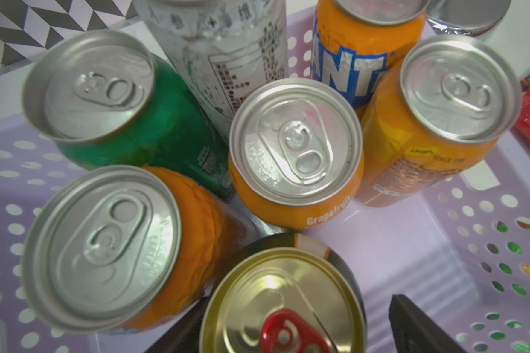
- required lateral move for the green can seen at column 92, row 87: Left
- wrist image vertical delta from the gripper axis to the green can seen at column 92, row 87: 8.4 cm up
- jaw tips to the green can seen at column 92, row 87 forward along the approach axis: 3.2 cm
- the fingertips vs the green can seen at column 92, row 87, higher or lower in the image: Lower
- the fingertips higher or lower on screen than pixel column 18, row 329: Higher
